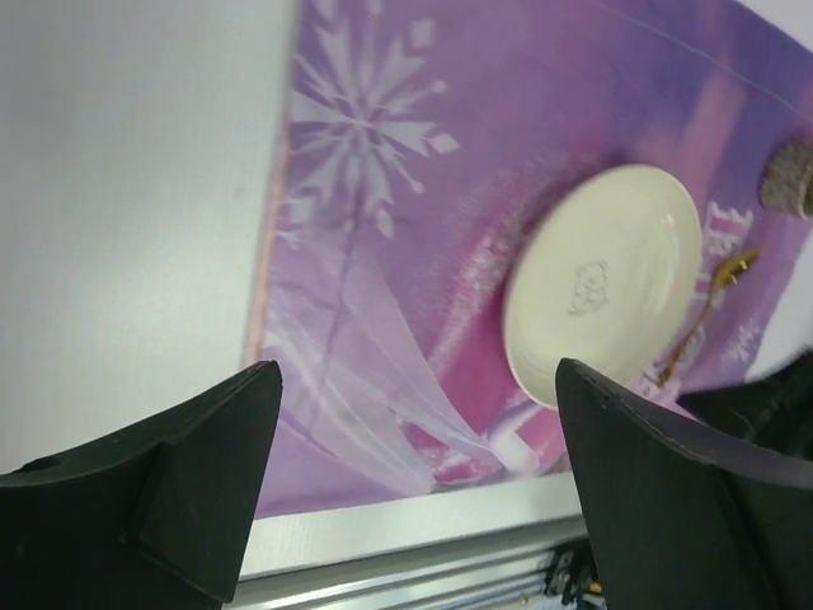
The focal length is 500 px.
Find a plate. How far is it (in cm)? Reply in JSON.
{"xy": [602, 280], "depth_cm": 40.3}
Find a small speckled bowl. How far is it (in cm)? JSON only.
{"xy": [785, 187], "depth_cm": 44.4}
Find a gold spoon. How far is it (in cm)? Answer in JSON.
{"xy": [729, 272], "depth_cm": 48.2}
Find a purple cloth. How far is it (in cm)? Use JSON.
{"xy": [450, 117], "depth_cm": 29.4}
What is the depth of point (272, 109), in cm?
24.9
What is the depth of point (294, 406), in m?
0.320
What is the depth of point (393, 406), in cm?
35.7
